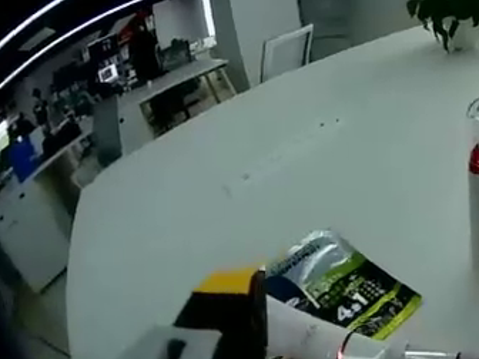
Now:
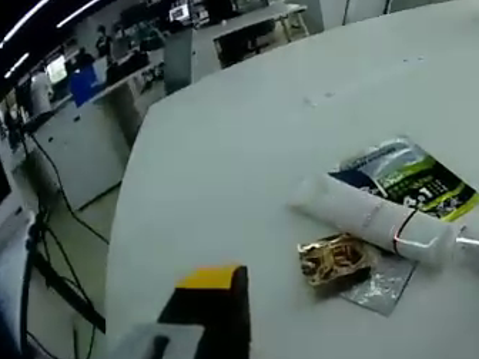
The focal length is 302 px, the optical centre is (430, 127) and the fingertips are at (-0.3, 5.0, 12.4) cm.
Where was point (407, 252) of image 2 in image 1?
out of view
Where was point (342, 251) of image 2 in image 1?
out of view
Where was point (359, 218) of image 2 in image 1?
[295, 341]
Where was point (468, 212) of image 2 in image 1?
[410, 318]
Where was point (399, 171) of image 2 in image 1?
[327, 275]
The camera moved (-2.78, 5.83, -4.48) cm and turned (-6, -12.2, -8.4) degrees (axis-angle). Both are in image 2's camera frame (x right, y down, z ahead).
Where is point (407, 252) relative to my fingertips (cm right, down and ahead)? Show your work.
Same point in image 1: out of view, so can't triangulate
Depth by eye ≈ 23.5 cm
Right of the camera ≈ -2.0 cm
Down from the camera ≈ 10.4 cm
From the fingertips = (right, down, depth) − fingertips = (-2.0, 10.4, 23.5) − (-0.3, 5.0, 12.4) = (-1.7, 5.4, 11.1) cm
Would the fingertips close on that exact spot? no
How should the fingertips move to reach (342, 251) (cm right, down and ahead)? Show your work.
Same point in image 1: out of view, so can't triangulate
Depth by eye ≈ 25.0 cm
Right of the camera ≈ -8.0 cm
Down from the camera ≈ 11.3 cm
From the fingertips = (right, down, depth) − fingertips = (-8.0, 11.3, 25.0) − (-0.3, 5.0, 12.4) = (-7.7, 6.3, 12.6) cm
Would the fingertips close on that exact spot? no
